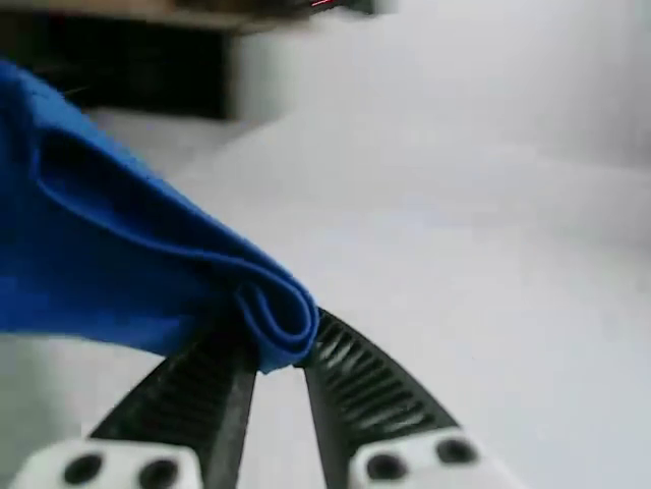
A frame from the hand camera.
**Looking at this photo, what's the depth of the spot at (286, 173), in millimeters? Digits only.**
1444

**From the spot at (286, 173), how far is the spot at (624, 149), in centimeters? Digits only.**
94.6

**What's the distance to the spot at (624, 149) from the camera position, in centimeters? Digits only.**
125.0

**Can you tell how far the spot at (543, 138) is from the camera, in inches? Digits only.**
50.1

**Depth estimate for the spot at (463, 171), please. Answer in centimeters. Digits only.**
130.9

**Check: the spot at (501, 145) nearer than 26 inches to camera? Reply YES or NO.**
NO

